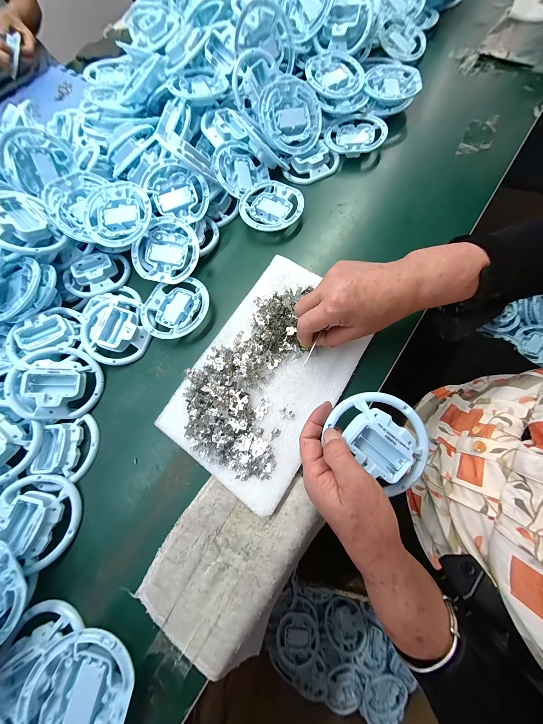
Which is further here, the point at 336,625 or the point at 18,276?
the point at 336,625

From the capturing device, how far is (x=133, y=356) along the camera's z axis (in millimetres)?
356

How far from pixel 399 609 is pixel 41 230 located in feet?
2.032

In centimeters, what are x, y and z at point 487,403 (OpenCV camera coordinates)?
(27.4, 5.3, 30.1)

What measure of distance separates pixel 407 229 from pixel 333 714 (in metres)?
1.181

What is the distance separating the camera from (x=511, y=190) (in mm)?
662

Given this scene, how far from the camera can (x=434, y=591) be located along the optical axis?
0.704 feet

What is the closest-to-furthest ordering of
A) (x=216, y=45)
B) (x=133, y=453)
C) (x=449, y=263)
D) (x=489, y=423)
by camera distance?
(x=449, y=263) < (x=489, y=423) < (x=133, y=453) < (x=216, y=45)

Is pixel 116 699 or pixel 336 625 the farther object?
pixel 336 625

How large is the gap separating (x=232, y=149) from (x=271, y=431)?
1.610 ft

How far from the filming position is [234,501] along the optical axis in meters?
0.275

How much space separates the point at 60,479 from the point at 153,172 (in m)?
0.467

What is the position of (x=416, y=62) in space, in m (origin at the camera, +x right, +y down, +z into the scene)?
(0.307, -0.635, 0.505)

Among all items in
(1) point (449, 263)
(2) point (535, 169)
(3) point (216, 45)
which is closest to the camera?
(1) point (449, 263)

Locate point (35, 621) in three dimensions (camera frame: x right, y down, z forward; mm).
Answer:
(-268, 294, 270)

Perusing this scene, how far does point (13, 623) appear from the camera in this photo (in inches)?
9.54

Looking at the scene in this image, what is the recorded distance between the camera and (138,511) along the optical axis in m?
0.293

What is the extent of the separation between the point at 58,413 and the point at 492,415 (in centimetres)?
55.2

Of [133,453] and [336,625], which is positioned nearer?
[133,453]

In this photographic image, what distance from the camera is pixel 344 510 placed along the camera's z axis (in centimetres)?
19.8

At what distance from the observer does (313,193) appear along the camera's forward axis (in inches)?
16.51

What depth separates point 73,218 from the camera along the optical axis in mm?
377

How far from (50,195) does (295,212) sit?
1.226 ft
